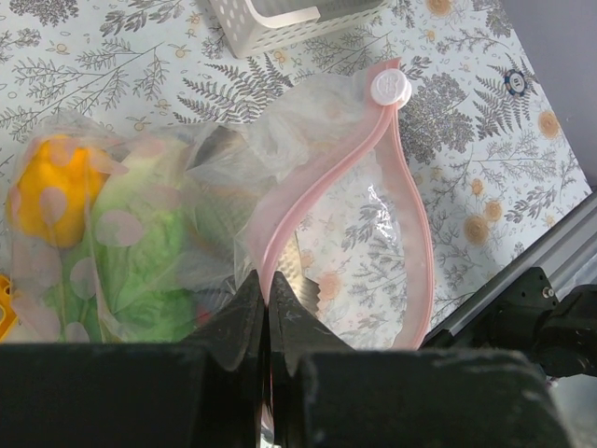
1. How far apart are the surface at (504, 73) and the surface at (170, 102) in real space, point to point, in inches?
18.2 in
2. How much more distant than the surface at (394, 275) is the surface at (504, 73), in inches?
4.4 in
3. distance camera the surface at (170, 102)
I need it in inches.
15.2 in
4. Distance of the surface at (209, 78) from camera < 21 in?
Yes
